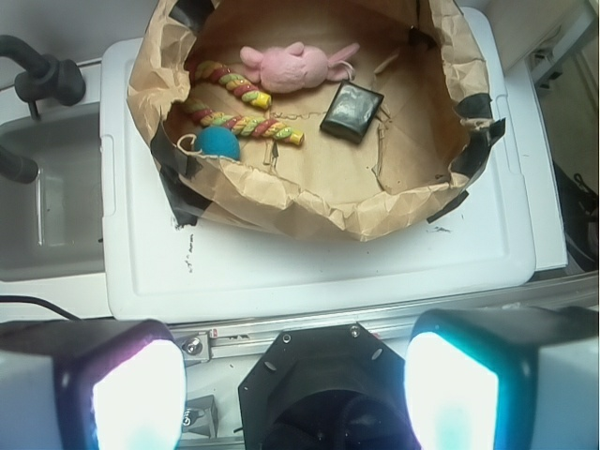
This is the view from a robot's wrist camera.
How far into the scene is point (403, 30), counting from the camera?
[A] 29.7 centimetres [B] 62.7 centimetres [C] 132.3 centimetres
A
What's the 3D distance point (425, 270) to point (132, 309)?
[A] 27.5 centimetres [B] 15.8 centimetres
A
Please estimate how far point (67, 42) lies from point (506, 84).
[A] 96.6 centimetres [B] 45.7 centimetres
B
What's the z-distance of point (132, 309) from the camera?
[A] 11.1 centimetres [B] 28.5 centimetres [C] 17.8 centimetres [D] 45.8 centimetres
B
depth of point (316, 165)
[A] 59.4 centimetres [B] 29.2 centimetres
B
How far would I have to move to get from point (403, 30) to point (316, 165) in a straight line?
[A] 16.6 centimetres [B] 36.2 centimetres [C] 78.9 centimetres [D] 7.6 centimetres
A
please estimate depth for point (425, 270)
[A] 19.5 centimetres [B] 28.1 centimetres
B
What distance separates point (506, 84) from the camera?
[A] 14.7 centimetres [B] 29.3 centimetres
B
